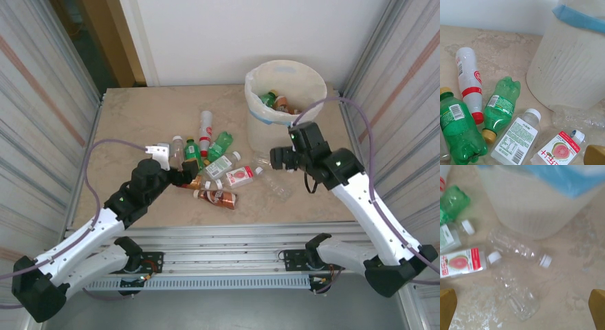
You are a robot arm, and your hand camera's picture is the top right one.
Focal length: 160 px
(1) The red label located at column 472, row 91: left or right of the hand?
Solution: left
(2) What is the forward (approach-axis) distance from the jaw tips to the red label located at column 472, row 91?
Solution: 24.7 cm
